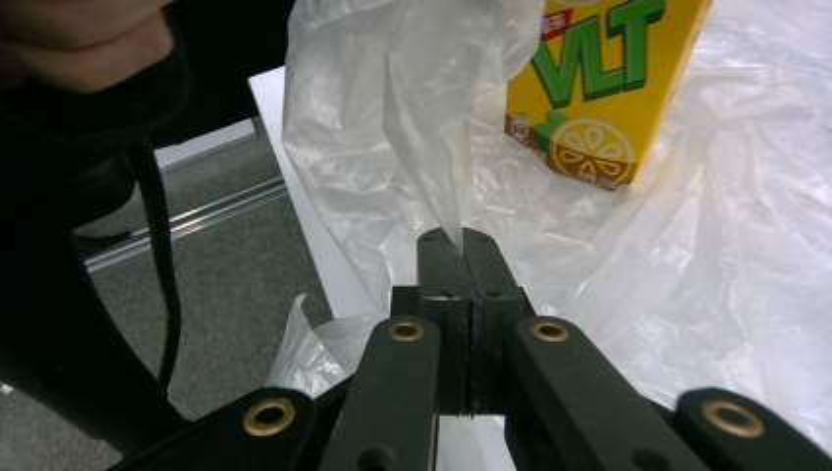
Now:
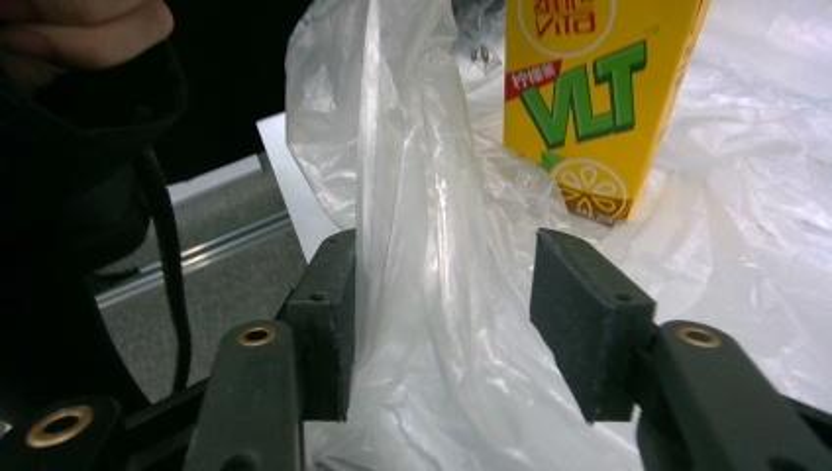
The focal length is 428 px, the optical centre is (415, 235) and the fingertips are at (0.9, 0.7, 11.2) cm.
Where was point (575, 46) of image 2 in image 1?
out of view
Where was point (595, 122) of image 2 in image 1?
[604, 79]
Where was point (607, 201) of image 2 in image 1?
[611, 164]
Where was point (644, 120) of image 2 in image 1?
[656, 78]
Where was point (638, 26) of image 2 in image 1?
out of view
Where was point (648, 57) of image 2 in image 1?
[666, 7]
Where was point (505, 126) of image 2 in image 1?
[508, 84]
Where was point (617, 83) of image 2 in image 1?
[630, 36]
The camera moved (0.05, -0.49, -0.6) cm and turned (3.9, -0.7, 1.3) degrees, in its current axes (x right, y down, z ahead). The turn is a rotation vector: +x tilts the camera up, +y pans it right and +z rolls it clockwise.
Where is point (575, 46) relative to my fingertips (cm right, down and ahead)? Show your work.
Same point in image 1: out of view, so can't triangulate
Depth by eye ~ 15.7 cm
Right of the camera = (x - centre x) * depth / focal length = (575 - 415) * 15.7 / 428 = 5.9 cm
Down from the camera = (y - centre y) * depth / focal length = (46 - 235) * 15.7 / 428 = -6.9 cm
Offset = (right, down, depth) - fingertips = (5.9, -6.9, 15.7) - (0.9, 0.7, 11.2) = (5.0, -7.6, 4.5) cm
Between the fingers? no
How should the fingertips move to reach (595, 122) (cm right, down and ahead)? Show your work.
Same point in image 1: (604, 79)
Lens distortion: small
Without the rotation = (604, 79) rotated by (-3.9, 0.7, -1.3) degrees = (603, 106)
Shift in y = 106 - 122 = -16 px
Pixels from centre = 106 - 235 = -129 px
Depth = (focal length * move down - pixels from centre * move ahead) / shift = (428 * (-0.49) - (-129) * (-0.6)) / (-16) = (-209.72 - 77.4) / (-16) = -287.12 / (-16) = 17.9 cm
Right of the camera = (x - centre x) * depth / focal length = (595 - 415) * 17.9 / 428 = 7.5 cm
Down from the camera = (y - centre y) * depth / focal length = (122 - 235) * 17.9 / 428 = -4.7 cm
Offset = (right, down, depth) - fingertips = (7.5, -4.7, 17.9) - (0.9, 0.7, 11.2) = (6.6, -5.4, 6.7) cm
Between the fingers? no
